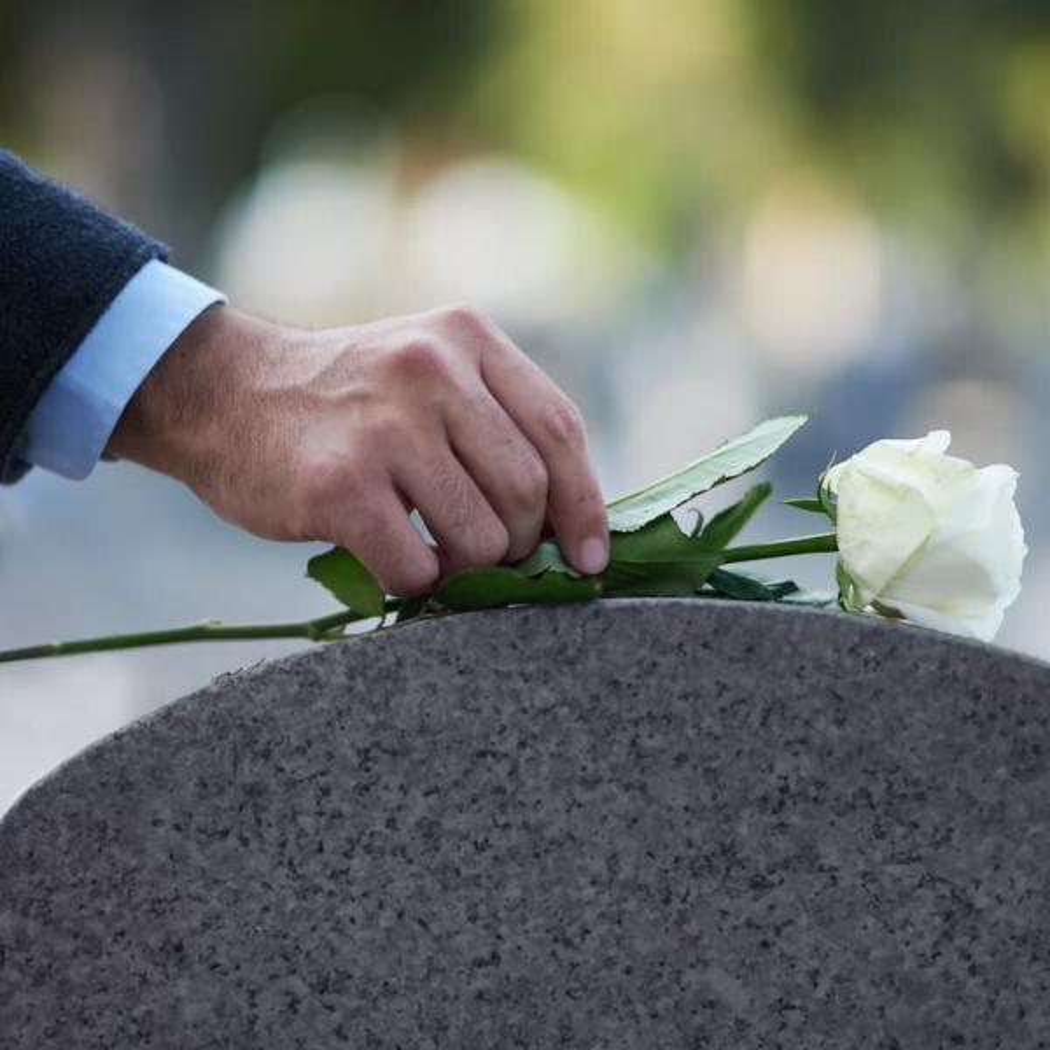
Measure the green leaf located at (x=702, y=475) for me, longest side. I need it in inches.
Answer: 2.7
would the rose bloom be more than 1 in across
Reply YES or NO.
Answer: YES
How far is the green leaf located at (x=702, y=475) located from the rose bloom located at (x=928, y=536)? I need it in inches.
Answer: 3.1
